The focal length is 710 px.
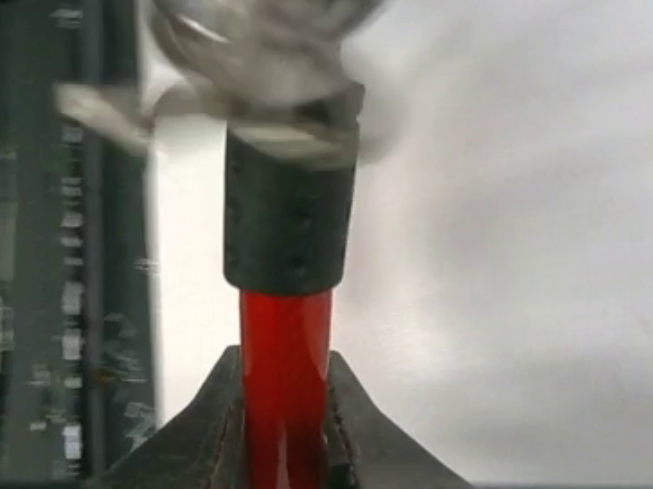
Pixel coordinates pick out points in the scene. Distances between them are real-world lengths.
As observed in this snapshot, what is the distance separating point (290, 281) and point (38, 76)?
35.3cm

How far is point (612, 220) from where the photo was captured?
0.286 meters

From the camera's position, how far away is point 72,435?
1.051ft

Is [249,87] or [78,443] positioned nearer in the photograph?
[249,87]

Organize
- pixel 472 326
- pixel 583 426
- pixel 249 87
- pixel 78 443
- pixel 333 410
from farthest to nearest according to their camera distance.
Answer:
pixel 78 443, pixel 472 326, pixel 583 426, pixel 333 410, pixel 249 87

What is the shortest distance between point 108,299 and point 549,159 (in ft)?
0.723

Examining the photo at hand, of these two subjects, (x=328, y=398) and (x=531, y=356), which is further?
(x=531, y=356)

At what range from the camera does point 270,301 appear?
0.095 meters

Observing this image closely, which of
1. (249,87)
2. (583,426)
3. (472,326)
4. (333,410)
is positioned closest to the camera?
(249,87)

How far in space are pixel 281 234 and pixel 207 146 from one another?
269 millimetres

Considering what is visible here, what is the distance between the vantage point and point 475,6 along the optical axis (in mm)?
331

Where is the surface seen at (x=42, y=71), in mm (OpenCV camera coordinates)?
(-160, -98, 393)

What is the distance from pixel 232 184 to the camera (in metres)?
0.089

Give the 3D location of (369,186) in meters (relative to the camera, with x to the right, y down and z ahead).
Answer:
(0.019, -0.026, 0.319)

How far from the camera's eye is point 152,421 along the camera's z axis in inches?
12.93

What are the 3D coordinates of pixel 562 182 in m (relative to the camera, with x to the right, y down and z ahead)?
(0.096, -0.025, 0.296)

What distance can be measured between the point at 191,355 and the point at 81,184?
0.379 feet

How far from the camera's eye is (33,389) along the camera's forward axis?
13.13 inches

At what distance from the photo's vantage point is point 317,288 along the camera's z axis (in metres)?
0.094

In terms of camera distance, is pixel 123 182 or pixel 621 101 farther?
pixel 123 182

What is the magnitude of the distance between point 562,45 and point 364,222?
0.115 m

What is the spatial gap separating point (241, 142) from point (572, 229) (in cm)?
23.1

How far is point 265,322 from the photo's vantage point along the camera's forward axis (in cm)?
9.6
